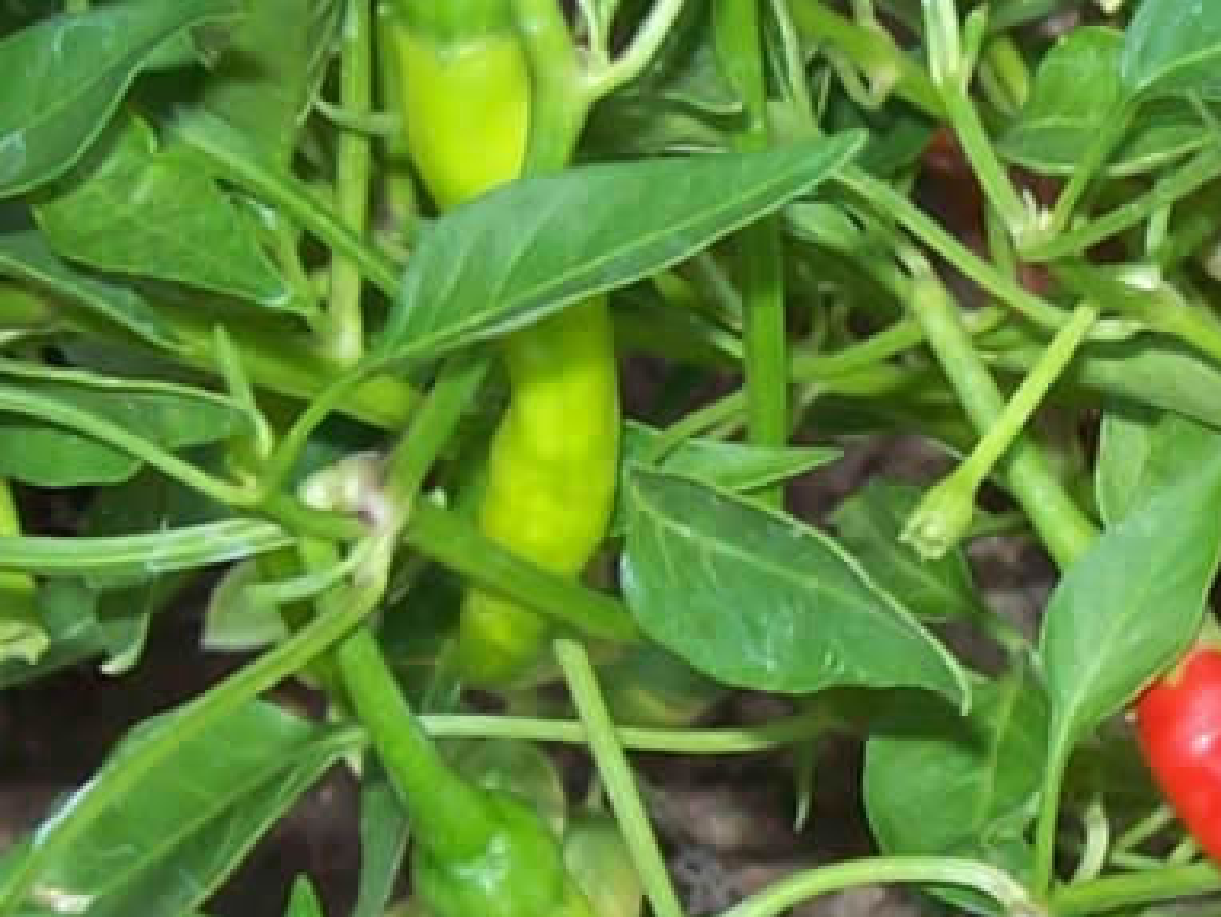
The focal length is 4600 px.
how far away is the green leaf at (586,238) from the camera in this shot
1. 424 mm
2. 810 mm
-> 1. 424 mm
Estimate the distance that separates the pepper stem at (413,755) and the green leaf at (586,238).
1. 21 mm
2. 72 mm
3. 39 mm
-> 2. 72 mm
depth from camera for the surface at (263,62)
1. 248 mm
2. 471 mm
-> 2. 471 mm
Depth to the pepper stem at (413,755), please.
1. 335 mm
2. 166 mm
3. 236 mm
4. 474 mm
-> 4. 474 mm
Find the depth of the surface at (449,46).
1. 459 mm
2. 938 mm
-> 1. 459 mm
depth of the surface at (123,183)
1. 452 mm
2. 251 mm
-> 1. 452 mm
I'd like to know the distance between the surface at (123,183) and the surface at (263,62).
1. 14 mm
2. 27 mm
3. 8 mm
4. 49 mm
-> 2. 27 mm
How far is the surface at (528,81) from me, looking through this camera?
1. 1724 mm
2. 462 mm
3. 893 mm
-> 2. 462 mm
